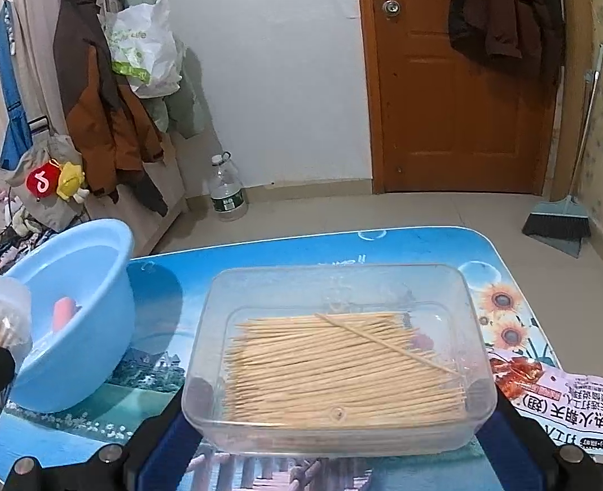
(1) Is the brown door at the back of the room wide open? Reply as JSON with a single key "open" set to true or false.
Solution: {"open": false}
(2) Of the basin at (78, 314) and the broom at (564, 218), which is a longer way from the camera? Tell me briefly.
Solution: The broom, by depth.
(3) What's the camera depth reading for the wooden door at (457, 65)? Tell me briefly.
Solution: Close to 124.4 centimeters.
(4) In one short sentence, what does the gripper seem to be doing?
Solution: It seems to be holding or moving a clear plastic box of thin wooden sticks over a table.
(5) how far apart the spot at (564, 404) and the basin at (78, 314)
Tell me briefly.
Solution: ~37.7 centimeters
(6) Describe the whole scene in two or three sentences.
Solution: A clear plastic box full of thin wooden sticks is in front of the camera, above a table with a colourful picture-printed top, with a light blue basin to the left and printed paper or packaging to the right. Behind the table are a brown door, a broom and a clear plastic bottle on the floor. Clothes and bags hang on the left, and more dark clothing hangs on the door.
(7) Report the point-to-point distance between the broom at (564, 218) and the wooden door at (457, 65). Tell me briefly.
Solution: Straight line: 79.2 centimeters.
